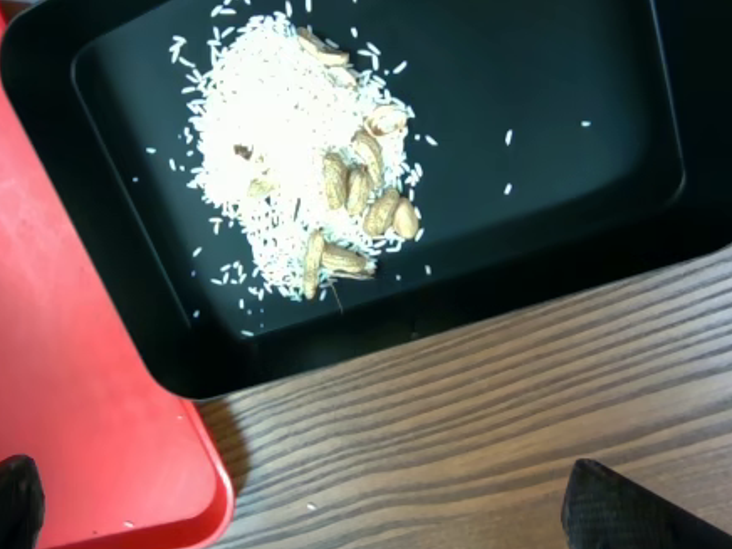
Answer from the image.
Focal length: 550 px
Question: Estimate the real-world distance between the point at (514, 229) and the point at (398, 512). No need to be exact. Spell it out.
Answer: one hundred eighty millimetres

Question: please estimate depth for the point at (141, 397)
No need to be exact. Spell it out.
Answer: three hundred seven millimetres

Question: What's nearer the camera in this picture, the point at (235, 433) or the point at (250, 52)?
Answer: the point at (250, 52)

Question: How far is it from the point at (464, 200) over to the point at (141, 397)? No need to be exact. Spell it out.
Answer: two hundred eleven millimetres

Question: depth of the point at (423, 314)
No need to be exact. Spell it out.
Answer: two hundred sixty-one millimetres

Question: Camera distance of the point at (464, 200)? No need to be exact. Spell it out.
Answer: two hundred sixty-three millimetres

